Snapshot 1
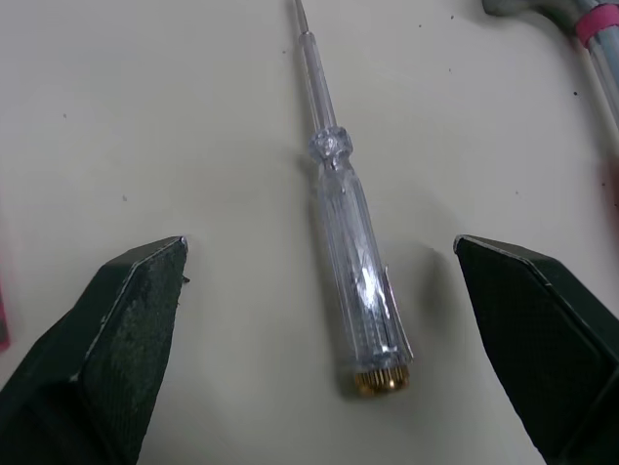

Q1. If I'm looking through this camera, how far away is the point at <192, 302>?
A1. 106 millimeters.

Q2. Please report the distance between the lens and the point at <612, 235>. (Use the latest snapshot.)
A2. 123 millimeters.

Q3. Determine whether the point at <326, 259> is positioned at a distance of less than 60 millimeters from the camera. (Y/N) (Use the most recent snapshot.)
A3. N.

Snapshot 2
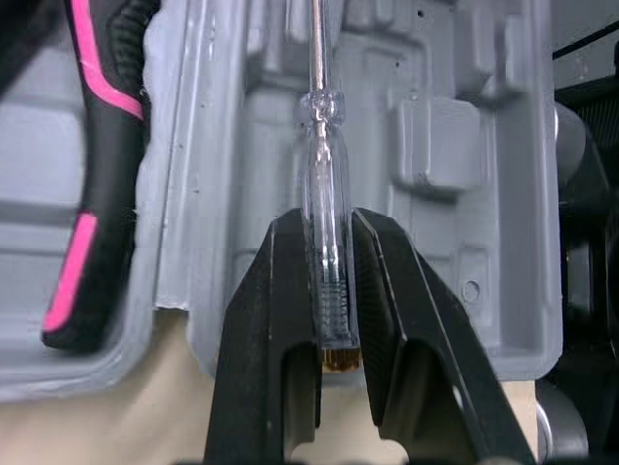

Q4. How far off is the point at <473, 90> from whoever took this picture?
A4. 145 millimeters.

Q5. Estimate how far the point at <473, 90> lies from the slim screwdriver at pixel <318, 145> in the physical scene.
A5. 81 millimeters.

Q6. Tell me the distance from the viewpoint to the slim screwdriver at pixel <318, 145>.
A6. 100 millimeters.

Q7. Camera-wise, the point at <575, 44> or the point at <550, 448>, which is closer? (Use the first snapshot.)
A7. The point at <550, 448>.

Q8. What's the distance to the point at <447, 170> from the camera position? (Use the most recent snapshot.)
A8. 135 millimeters.

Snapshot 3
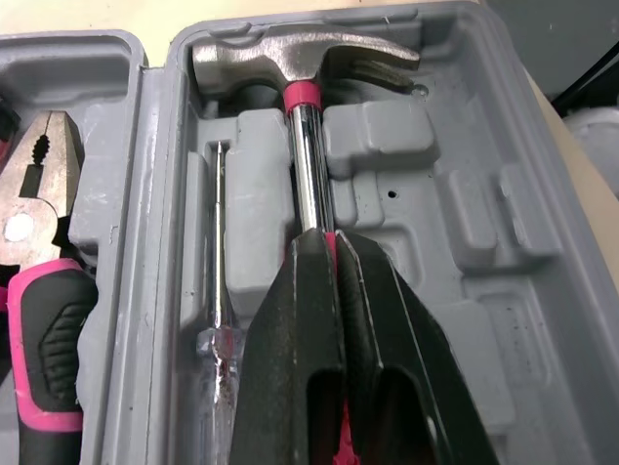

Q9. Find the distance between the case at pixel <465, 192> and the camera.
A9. 112 millimeters.

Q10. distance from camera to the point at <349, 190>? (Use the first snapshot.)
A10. 107 millimeters.

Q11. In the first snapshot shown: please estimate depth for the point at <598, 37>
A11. 141 millimeters.

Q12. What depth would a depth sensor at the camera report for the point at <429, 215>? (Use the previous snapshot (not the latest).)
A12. 135 millimeters.

